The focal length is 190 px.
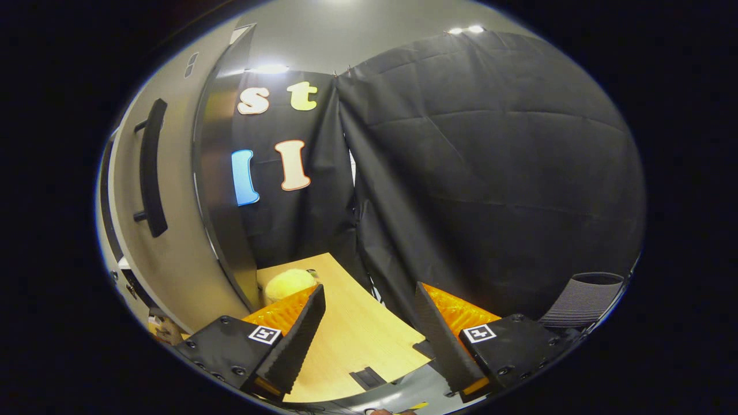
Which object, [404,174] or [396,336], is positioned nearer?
[396,336]

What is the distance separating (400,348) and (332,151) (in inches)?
41.49

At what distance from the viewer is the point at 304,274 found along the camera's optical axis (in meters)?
0.570

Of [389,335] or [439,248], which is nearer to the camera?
[389,335]

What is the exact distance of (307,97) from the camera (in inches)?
34.98

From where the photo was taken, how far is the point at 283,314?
0.290 feet

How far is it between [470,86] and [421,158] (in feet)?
1.210

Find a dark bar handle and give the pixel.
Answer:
(151,166)

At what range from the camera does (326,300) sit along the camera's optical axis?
53.9cm

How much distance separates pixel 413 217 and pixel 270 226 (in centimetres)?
68.2

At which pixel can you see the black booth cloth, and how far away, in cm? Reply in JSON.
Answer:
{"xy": [489, 172], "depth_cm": 46.0}

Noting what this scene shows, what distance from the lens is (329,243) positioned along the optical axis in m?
1.007

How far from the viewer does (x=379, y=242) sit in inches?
36.75

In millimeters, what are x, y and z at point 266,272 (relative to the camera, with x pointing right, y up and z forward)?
(-478, -319, 707)

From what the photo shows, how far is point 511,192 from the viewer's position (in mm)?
422

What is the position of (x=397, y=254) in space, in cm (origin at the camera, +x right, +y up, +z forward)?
(13.1, -23.3, 84.5)

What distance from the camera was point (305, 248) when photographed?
95.5 centimetres

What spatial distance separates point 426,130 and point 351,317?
751 mm

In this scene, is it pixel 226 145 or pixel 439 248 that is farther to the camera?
pixel 439 248
